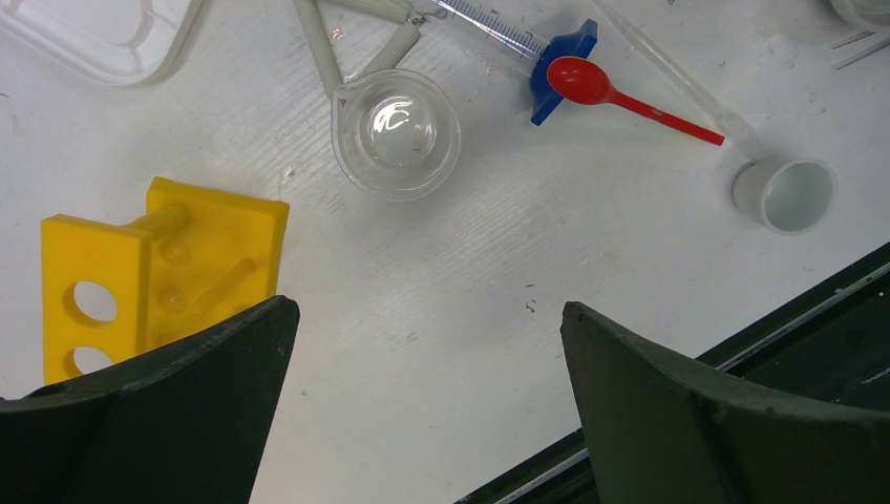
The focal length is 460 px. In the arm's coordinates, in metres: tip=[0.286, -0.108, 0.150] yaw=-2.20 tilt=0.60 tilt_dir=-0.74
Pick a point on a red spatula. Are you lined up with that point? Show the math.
Red spatula: at (579, 81)
Going straight down, the gripper lands at: (420, 219)
Error right in the image ≈ 0.074 m
Error up in the image ≈ 0.077 m
Image right, in the arm's axes = (cos(yaw), sin(yaw)) = (cos(-2.20), sin(-2.20)) = (-0.589, -0.808)
Image up, in the arm's axes = (-sin(yaw), cos(yaw)) = (0.808, -0.589)
Move = error right · image right + error up · image up = 0.074 · (-0.589, -0.808) + 0.077 · (0.808, -0.589) = (0.019, -0.105) m
Target = tip + move = (0.286, -0.108) + (0.019, -0.105) = (0.305, -0.213) m
Distance to move = √(0.019² + (-0.105)²) = 0.107 m
Lined up (within 0.02 m)? 0.107 ≥ 0.02, so no
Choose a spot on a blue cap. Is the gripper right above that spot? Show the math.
Blue cap: at (573, 44)
Going straight down, the gripper lands at: (420, 219)
Error right in the image ≈ 0.075 m
Error up in the image ≈ 0.096 m
Image right, in the arm's axes = (cos(yaw), sin(yaw)) = (cos(-2.20), sin(-2.20)) = (-0.589, -0.808)
Image up, in the arm's axes = (-sin(yaw), cos(yaw)) = (0.808, -0.589)
Move = error right · image right + error up · image up = 0.075 · (-0.589, -0.808) + 0.096 · (0.808, -0.589) = (0.033, -0.117) m
Target = tip + move = (0.286, -0.108) + (0.033, -0.117) = (0.319, -0.225) m
Distance to move = √(0.033² + (-0.117)²) = 0.122 m
Lined up (within 0.02 m)? 0.122 ≥ 0.02, so no
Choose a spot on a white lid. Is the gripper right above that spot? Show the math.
White lid: at (112, 39)
Going straight down, the gripper lands at: (420, 219)
Error right in the image ≈ -0.164 m
Error up in the image ≈ 0.102 m
Image right, in the arm's axes = (cos(yaw), sin(yaw)) = (cos(-2.20), sin(-2.20)) = (-0.589, -0.808)
Image up, in the arm's axes = (-sin(yaw), cos(yaw)) = (0.808, -0.589)
Move = error right · image right + error up · image up = -0.164 · (-0.589, -0.808) + 0.102 · (0.808, -0.589) = (0.179, 0.072) m
Target = tip + move = (0.286, -0.108) + (0.179, 0.072) = (0.465, -0.036) m
Distance to move = √(0.179² + 0.072²) = 0.193 m
Lined up (within 0.02 m)? 0.193 ≥ 0.02, so no
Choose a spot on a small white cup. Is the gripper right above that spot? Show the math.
Small white cup: at (783, 189)
Going straight down, the gripper lands at: (420, 219)
Error right in the image ≈ 0.222 m
Error up in the image ≈ 0.019 m
Image right, in the arm's axes = (cos(yaw), sin(yaw)) = (cos(-2.20), sin(-2.20)) = (-0.589, -0.808)
Image up, in the arm's axes = (-sin(yaw), cos(yaw)) = (0.808, -0.589)
Move = error right · image right + error up · image up = 0.222 · (-0.589, -0.808) + 0.019 · (0.808, -0.589) = (-0.115, -0.191) m
Target = tip + move = (0.286, -0.108) + (-0.115, -0.191) = (0.171, -0.299) m
Distance to move = √((-0.115)² + (-0.191)²) = 0.223 m
Lined up (within 0.02 m)? 0.223 ≥ 0.02, so no
